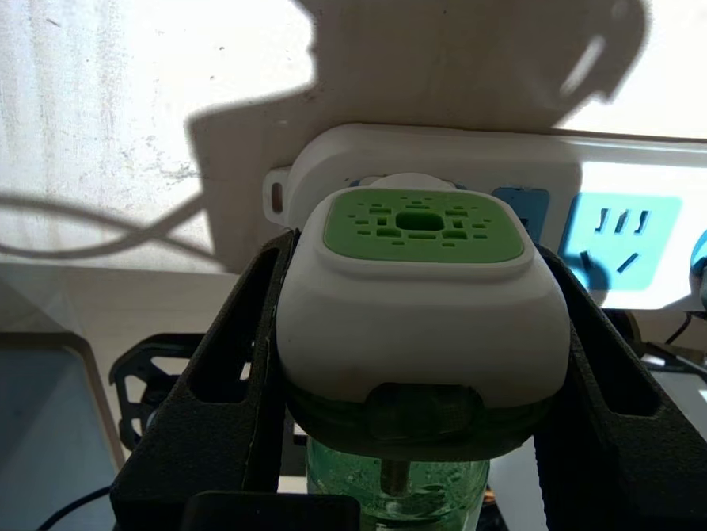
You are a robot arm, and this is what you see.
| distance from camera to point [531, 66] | 6.4 inches |
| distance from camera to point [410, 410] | 3.1 inches |
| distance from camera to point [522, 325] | 3.1 inches |
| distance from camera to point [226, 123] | 6.8 inches |
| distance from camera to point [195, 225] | 7.7 inches |
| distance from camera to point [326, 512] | 2.3 inches |
